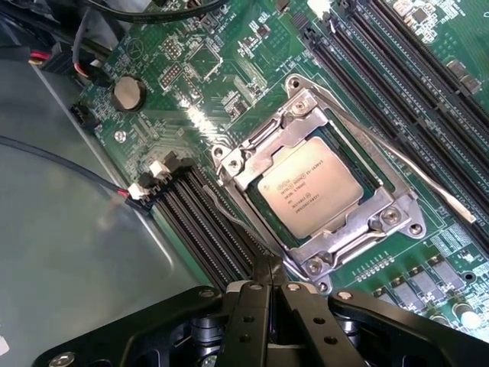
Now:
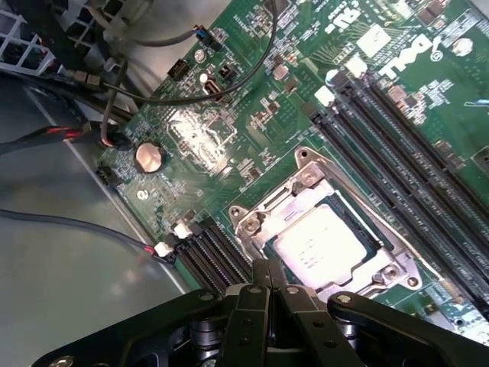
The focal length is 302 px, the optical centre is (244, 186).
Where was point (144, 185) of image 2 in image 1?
[122, 126]
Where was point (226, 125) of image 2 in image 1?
[211, 54]
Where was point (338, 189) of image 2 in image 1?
[332, 119]
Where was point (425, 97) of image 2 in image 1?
[437, 9]
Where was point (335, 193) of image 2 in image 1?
[328, 123]
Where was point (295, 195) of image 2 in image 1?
[283, 127]
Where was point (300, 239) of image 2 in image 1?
[288, 179]
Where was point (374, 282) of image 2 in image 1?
[370, 229]
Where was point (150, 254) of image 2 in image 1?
[123, 199]
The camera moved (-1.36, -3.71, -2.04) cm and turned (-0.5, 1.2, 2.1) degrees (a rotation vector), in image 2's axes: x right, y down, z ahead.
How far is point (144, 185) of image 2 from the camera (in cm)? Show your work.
In image 1: (122, 126)
Lens distortion: small
Corrected for the turn = (122, 126) rotated by (0.5, -1.2, -2.1) degrees = (112, 127)
Parallax in y = 127 − 185 = -58 px
Pixels from centre = 127 − 186 = -59 px
Depth = (focal length × move down − pixels from centre × move ahead) ÷ parallax = (302 × (-3.71) − (-59) × (-2.04)) ÷ (-58) = (-1120.42 − 120.36) ÷ (-58) = -1240.78 ÷ (-58) = 21.4 cm
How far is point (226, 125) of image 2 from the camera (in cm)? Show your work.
In image 1: (211, 54)
Lens distortion: small
Corrected for the turn = (211, 54) rotated by (0.5, -1.2, -2.1) degrees = (200, 52)
Parallax in y = 52 − 125 = -73 px
Pixels from centre = 52 − 186 = -134 px
Depth = (focal length × move down − pixels from centre × move ahead) ÷ parallax = (302 × (-3.71) − (-134) × (-2.04)) ÷ (-73) = (-1120.42 − 273.36) ÷ (-73) = -1393.78 ÷ (-73) = 19.1 cm
